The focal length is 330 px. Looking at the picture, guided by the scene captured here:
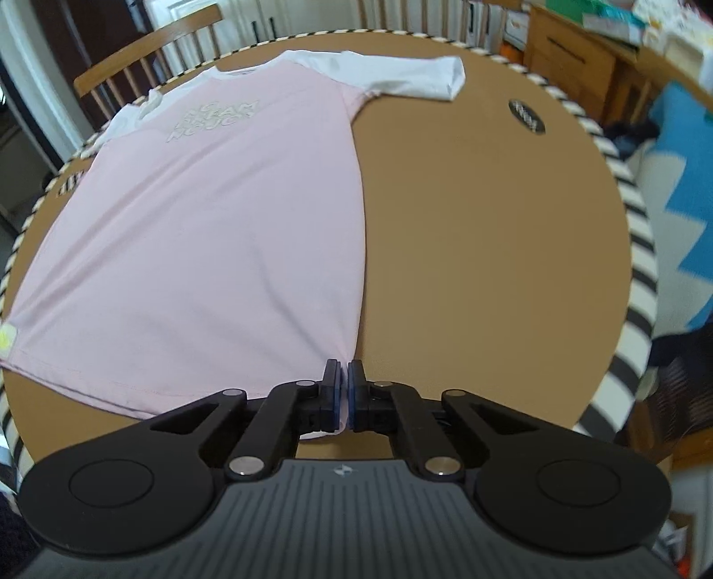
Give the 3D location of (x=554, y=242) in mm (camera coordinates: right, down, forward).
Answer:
(159, -33, 213)

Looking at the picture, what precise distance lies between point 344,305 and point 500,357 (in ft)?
0.328

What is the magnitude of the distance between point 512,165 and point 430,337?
191mm

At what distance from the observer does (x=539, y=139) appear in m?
0.282

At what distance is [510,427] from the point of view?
70 mm

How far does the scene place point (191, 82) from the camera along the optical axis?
474 mm

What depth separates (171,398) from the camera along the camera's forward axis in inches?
6.88

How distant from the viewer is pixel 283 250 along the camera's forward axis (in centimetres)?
23.5

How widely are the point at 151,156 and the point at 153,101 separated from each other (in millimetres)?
212

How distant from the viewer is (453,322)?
19.2 centimetres

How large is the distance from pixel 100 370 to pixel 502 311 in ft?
0.958

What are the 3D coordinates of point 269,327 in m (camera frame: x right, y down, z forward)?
(-0.046, 0.026, 0.204)

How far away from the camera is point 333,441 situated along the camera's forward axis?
6.41 inches

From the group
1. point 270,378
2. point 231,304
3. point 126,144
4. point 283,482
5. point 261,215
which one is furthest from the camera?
point 126,144

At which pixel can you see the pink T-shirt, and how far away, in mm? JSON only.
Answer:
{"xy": [214, 232], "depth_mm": 255}

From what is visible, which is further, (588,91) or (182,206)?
(588,91)

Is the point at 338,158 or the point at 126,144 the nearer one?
the point at 338,158

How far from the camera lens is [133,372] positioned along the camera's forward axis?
0.646ft
